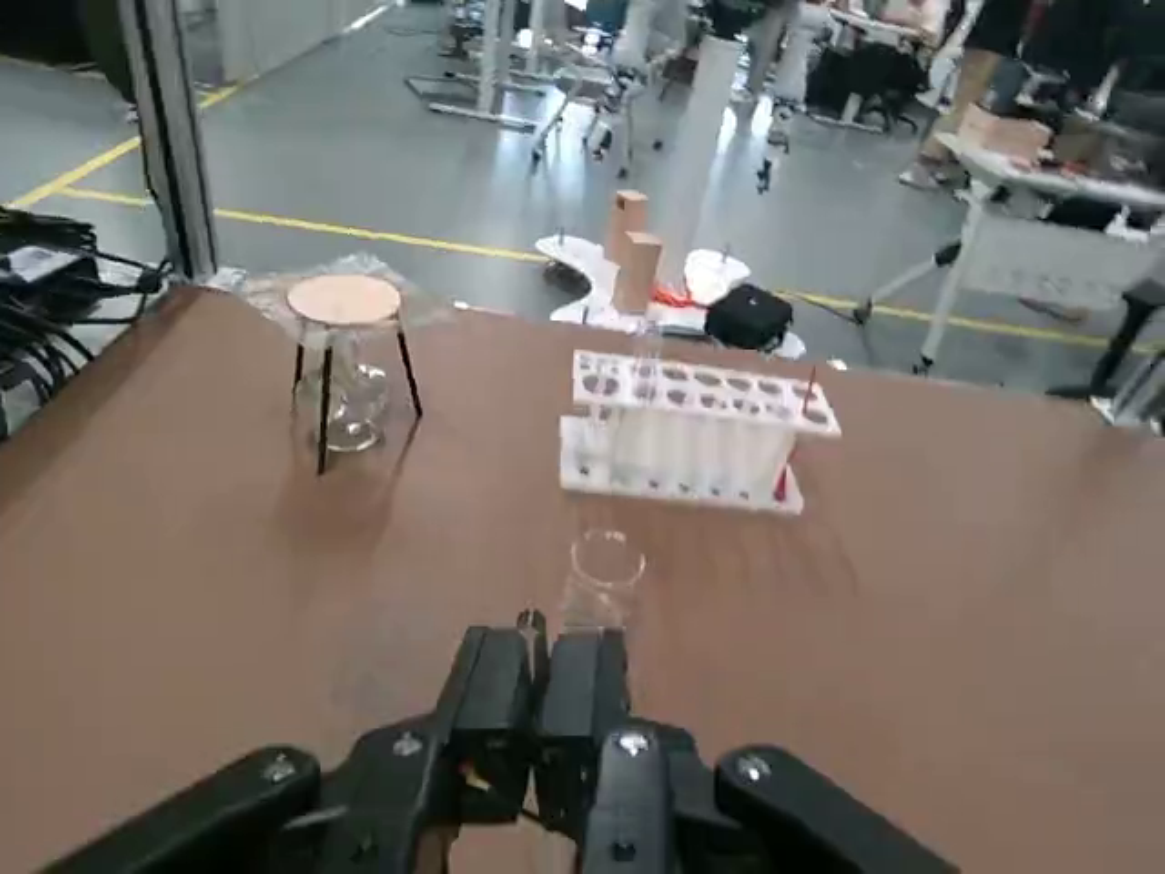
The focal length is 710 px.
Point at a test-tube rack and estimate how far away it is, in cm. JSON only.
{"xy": [668, 428], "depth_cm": 57.9}
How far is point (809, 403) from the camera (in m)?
0.604
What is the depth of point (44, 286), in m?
0.651
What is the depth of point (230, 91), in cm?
394.9
